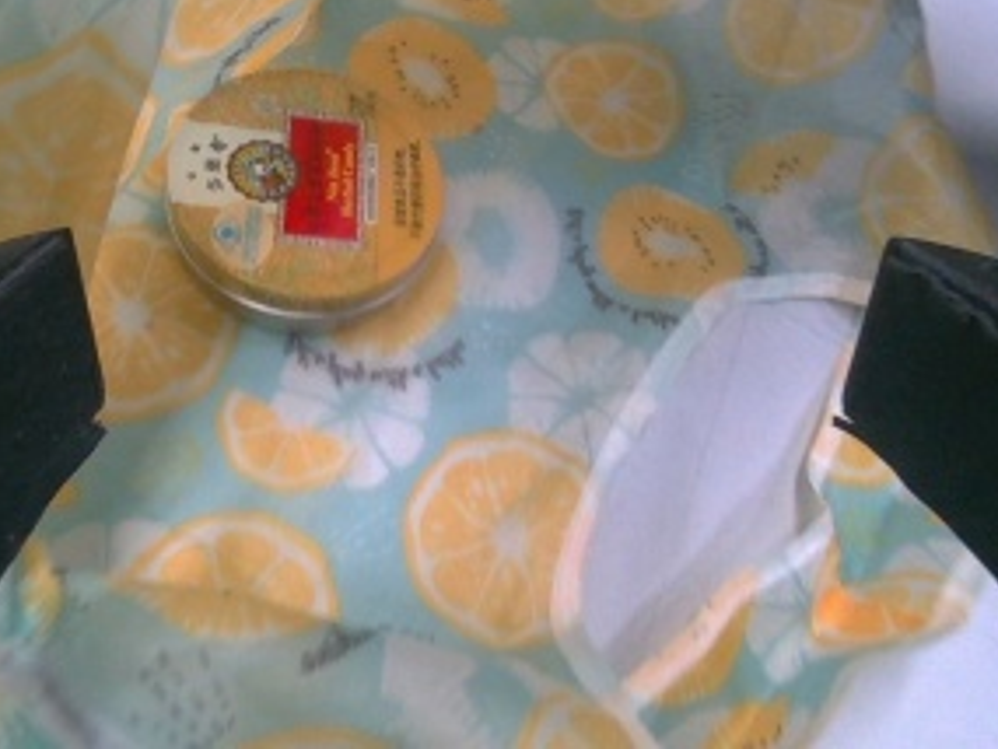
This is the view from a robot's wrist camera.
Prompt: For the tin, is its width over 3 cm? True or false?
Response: True

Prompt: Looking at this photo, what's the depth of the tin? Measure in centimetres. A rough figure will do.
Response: 19 cm

